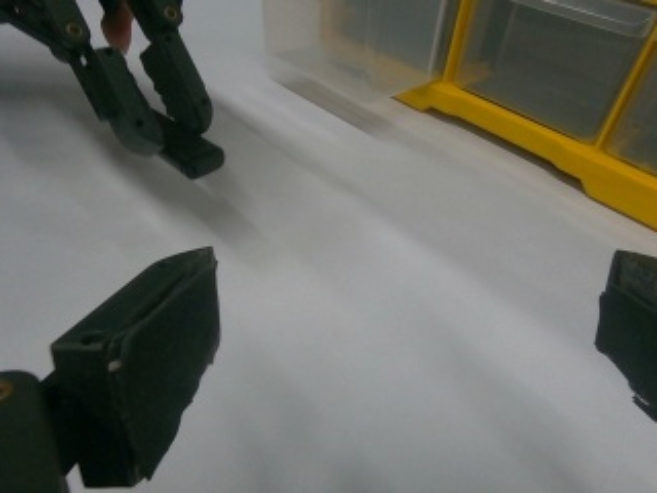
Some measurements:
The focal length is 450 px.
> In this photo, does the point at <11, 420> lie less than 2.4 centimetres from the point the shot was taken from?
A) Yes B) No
B
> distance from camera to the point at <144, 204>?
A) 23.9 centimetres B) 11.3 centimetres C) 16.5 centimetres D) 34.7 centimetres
A
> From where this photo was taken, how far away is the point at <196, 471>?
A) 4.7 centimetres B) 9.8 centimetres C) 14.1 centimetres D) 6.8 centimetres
C
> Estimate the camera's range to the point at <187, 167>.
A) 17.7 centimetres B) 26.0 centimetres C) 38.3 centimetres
A
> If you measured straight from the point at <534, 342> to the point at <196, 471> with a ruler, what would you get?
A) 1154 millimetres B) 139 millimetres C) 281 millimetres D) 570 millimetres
B
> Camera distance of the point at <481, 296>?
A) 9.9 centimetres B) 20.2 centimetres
B
